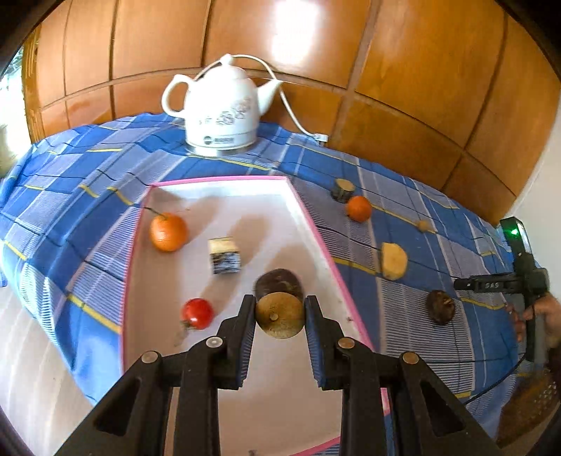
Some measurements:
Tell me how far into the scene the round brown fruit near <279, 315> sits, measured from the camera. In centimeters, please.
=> 10.3 centimeters.
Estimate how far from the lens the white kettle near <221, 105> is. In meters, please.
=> 0.302 meters.
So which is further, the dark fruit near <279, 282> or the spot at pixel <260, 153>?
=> The spot at pixel <260, 153>.
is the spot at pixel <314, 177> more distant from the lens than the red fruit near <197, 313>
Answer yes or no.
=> Yes.
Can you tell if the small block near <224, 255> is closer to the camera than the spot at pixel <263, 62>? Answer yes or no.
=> Yes.
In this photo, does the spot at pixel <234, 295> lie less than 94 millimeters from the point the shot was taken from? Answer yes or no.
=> No.
